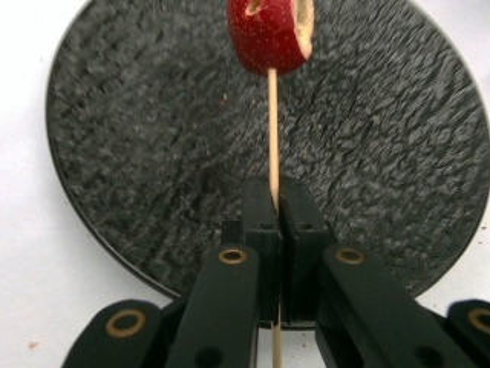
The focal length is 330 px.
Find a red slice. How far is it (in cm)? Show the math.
Pixel: (270, 23)
Edges: (231, 37), (310, 37)
Size in the image = 310 - 231 = 79 px
Real size ~ 2.2 cm
Distance = focal length * real size / size in the image = 330 * 2.2 / 79 = 9.2 cm
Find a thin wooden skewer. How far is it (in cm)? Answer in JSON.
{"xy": [276, 163], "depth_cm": 9.6}
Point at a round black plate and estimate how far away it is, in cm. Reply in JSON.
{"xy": [156, 101], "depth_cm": 15.6}
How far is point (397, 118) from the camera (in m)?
0.172
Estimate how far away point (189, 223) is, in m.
0.134
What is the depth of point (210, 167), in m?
0.149
